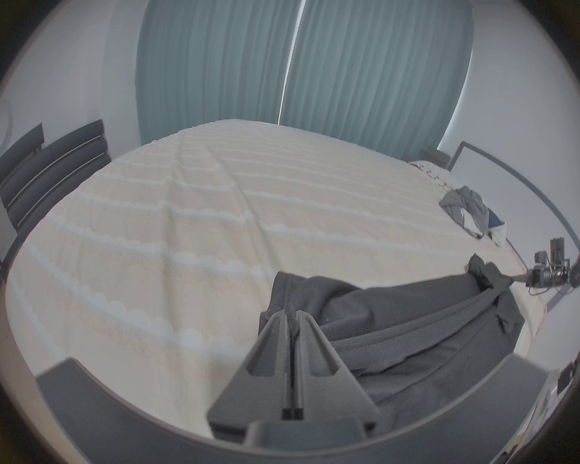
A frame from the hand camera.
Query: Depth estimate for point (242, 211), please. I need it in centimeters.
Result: Around 22.0 centimeters.
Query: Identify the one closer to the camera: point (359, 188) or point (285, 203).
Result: Point (285, 203).
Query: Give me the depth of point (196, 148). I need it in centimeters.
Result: Around 39.0 centimeters.
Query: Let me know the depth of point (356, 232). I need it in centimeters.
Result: Around 24.3 centimeters.
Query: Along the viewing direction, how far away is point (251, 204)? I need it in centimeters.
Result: Around 24.0 centimeters.
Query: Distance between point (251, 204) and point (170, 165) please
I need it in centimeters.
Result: Around 24.4 centimeters.
